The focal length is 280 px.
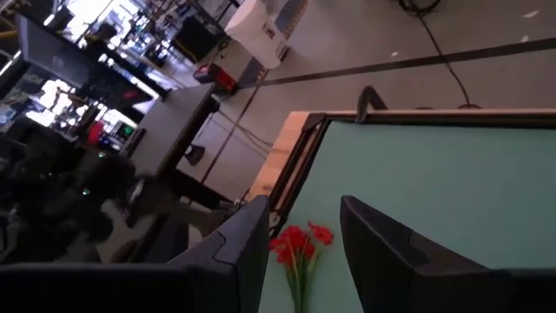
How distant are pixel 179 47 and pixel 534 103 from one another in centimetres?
473.7

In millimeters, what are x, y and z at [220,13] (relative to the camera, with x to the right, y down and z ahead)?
(-1034, -2494, 4862)

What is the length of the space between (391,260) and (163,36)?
17.411 ft

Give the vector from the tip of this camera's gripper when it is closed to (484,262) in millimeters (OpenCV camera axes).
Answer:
(281, 130, 290)

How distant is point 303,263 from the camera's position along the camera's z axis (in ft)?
1.857

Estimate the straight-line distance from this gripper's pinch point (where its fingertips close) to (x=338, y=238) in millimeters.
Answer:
484

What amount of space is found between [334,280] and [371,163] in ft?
0.818

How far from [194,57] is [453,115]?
16.265ft

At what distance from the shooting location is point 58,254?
31.4cm

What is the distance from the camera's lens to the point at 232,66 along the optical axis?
13.301ft

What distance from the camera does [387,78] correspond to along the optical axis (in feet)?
6.517

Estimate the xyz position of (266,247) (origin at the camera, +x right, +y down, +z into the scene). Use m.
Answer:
(-0.005, 0.031, 0.097)

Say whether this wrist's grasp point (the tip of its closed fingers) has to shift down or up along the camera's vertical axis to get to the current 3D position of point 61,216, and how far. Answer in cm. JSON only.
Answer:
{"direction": "down", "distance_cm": 4.4}

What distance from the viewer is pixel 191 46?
4794 mm

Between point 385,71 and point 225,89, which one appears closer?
point 385,71

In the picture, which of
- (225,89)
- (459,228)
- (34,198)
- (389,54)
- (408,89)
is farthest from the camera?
(225,89)

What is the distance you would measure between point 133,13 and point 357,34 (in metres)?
3.658

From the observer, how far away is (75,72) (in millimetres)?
997

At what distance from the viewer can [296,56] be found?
9.892ft

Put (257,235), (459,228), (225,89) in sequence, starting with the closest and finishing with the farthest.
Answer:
1. (257,235)
2. (459,228)
3. (225,89)

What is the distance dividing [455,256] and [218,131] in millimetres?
3287

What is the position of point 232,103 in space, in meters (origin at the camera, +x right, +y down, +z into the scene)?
(-0.575, -0.662, 3.421)

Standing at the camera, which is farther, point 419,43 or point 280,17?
point 280,17

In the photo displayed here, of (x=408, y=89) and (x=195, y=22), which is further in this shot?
(x=195, y=22)

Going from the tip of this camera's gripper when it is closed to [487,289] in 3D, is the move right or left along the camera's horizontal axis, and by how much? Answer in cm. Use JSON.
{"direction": "right", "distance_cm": 2.0}

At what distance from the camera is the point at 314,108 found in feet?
7.702

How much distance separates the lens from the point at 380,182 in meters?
0.568
